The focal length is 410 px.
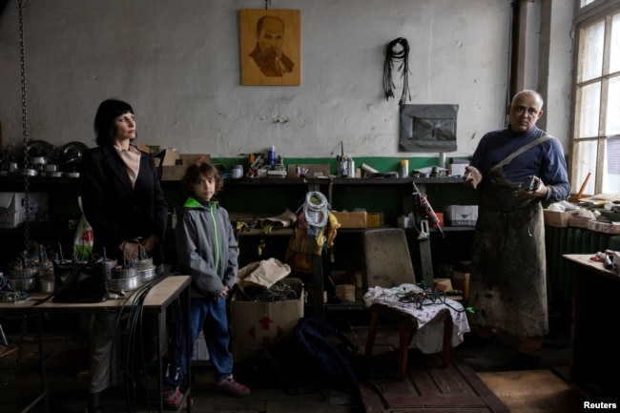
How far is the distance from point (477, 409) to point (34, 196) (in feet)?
14.0

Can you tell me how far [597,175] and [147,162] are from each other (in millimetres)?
3995

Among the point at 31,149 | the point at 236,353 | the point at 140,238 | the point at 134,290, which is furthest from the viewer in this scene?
the point at 31,149

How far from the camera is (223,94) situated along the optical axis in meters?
4.27

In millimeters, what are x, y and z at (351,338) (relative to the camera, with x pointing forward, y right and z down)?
(3832, 385, 1222)

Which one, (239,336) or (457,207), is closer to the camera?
(239,336)

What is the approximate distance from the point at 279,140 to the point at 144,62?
157 centimetres

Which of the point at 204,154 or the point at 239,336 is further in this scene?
the point at 204,154

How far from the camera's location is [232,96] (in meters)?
4.28

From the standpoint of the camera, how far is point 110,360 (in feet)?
7.79

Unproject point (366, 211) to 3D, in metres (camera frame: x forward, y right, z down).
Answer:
(4.46, 0.61, 0.05)

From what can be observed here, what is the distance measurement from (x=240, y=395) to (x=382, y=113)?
3030 mm

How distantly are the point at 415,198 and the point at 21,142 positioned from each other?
405 cm

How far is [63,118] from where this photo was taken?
4.20m

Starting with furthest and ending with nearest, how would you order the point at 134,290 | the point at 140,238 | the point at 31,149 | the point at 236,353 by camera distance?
1. the point at 31,149
2. the point at 236,353
3. the point at 140,238
4. the point at 134,290

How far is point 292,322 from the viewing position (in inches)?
128

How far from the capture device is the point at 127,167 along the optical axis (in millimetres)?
2566

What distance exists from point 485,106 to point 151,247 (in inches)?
144

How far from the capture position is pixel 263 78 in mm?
4246

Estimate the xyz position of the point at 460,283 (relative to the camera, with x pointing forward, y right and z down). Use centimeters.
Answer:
(411, 150, 77)

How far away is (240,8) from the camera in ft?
13.8

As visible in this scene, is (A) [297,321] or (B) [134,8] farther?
(B) [134,8]

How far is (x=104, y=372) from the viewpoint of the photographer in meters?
2.37
